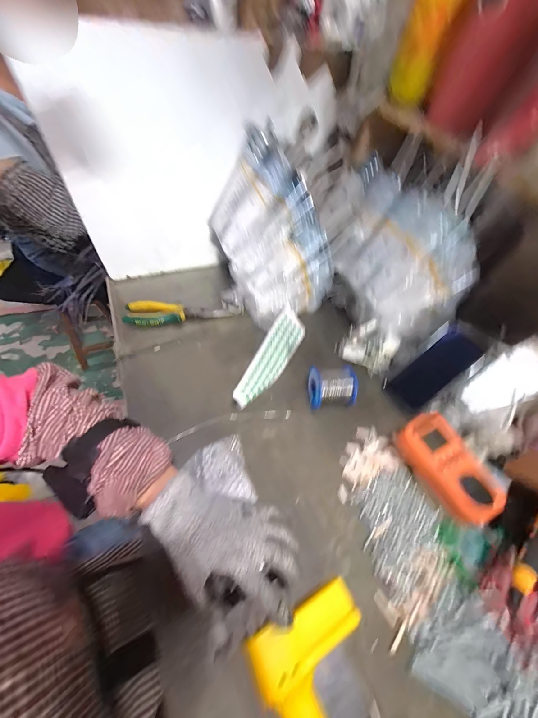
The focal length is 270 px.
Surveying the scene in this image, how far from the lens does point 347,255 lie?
51.2 cm

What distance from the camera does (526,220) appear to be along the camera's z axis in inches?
17.28

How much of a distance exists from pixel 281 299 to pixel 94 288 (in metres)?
0.405

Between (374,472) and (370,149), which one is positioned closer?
(374,472)

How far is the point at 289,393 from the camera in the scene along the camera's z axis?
0.459 meters

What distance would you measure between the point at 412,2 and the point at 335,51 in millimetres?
110

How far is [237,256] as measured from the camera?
504 mm

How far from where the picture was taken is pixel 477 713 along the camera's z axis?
27.0 centimetres

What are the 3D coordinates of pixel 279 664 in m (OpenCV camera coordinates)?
(0.010, 0.294, 0.261)

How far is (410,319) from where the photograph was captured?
482 millimetres

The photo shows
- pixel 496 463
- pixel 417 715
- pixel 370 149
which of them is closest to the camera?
pixel 417 715

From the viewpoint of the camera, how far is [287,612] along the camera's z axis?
26.3cm

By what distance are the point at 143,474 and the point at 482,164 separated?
0.549 meters

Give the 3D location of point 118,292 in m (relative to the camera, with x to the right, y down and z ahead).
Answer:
(-0.313, -0.137, 0.563)

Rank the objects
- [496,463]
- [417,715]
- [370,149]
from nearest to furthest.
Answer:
[417,715] → [496,463] → [370,149]

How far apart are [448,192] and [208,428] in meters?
0.475

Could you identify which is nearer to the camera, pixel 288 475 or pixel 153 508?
pixel 153 508

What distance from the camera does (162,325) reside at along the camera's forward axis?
20.26 inches

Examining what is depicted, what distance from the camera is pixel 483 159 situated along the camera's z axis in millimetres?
340

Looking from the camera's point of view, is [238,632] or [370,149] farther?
[370,149]

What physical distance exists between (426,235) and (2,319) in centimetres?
193.4

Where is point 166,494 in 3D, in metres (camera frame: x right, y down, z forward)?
(-0.108, 0.142, 0.285)

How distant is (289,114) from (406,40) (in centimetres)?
18.6
